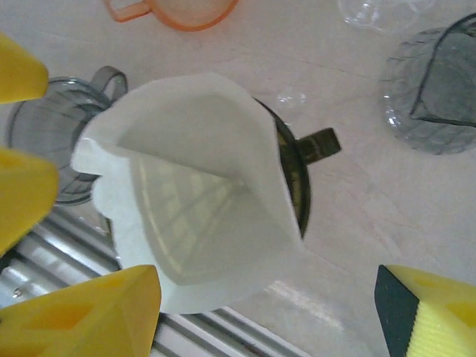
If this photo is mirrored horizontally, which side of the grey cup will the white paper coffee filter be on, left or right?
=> Left.
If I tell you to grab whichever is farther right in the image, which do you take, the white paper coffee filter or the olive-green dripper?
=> The olive-green dripper.
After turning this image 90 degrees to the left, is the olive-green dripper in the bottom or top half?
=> Top.
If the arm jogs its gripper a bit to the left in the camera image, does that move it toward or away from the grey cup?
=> Toward.
